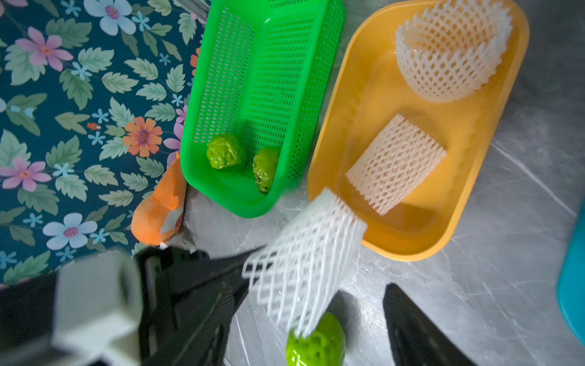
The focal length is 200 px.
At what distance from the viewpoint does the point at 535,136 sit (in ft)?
0.666

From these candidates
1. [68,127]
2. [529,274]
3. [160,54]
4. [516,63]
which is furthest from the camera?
[160,54]

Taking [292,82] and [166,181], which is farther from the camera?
[166,181]

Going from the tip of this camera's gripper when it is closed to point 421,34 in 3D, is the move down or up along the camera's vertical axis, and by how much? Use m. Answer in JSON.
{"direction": "up", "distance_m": 0.168}

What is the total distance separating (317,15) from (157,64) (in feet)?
1.807

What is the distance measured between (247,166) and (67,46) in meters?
0.463

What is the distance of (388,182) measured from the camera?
0.239m

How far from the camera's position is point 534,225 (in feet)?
0.648

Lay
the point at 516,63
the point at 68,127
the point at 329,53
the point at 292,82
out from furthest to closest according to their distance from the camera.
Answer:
the point at 68,127 → the point at 292,82 → the point at 329,53 → the point at 516,63

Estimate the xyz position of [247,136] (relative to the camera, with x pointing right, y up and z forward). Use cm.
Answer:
(-11.3, 8.2, 43.2)

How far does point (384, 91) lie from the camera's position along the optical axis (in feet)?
0.927

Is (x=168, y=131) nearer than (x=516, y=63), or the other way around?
(x=516, y=63)

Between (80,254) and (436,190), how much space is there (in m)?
0.823

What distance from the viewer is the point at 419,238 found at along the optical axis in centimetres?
23.7

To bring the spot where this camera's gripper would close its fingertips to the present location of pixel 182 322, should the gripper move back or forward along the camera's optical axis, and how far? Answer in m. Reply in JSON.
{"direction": "forward", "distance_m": 0.047}

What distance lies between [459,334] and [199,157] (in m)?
0.457

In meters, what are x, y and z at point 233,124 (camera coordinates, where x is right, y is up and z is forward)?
(-0.147, 0.109, 0.444)

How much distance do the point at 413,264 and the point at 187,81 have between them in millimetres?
739

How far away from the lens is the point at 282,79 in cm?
39.2

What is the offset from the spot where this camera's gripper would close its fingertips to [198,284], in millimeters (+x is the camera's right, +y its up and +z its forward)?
(-78, -24, 58)

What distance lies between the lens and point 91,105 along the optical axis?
19.36 inches

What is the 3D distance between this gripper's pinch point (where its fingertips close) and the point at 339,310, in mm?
244

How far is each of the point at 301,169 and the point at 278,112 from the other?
12.4 centimetres

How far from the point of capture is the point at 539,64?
20.6 centimetres

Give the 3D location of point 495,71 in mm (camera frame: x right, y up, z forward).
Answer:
(179, 92, 189)

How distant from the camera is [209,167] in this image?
40.4 centimetres
